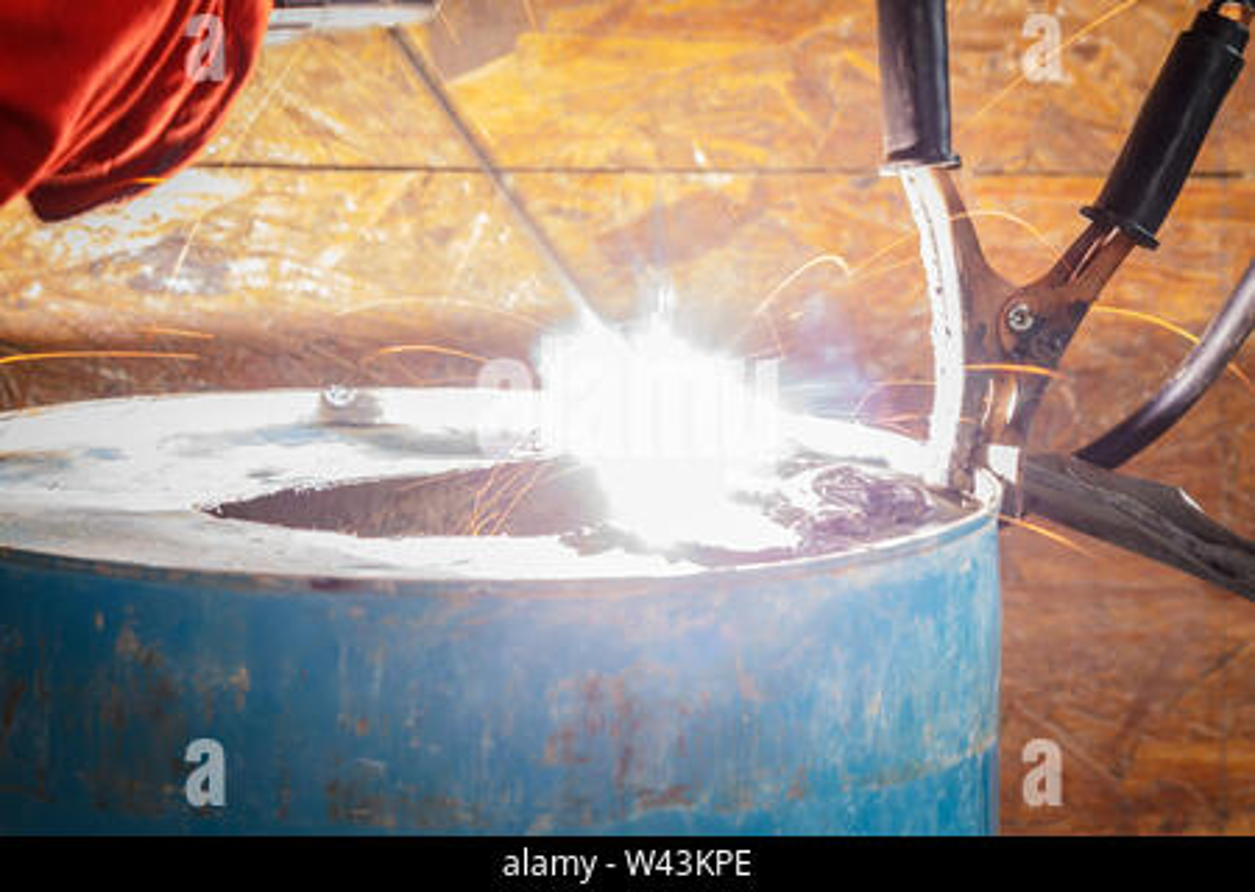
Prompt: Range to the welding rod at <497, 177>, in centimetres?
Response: 69.8cm

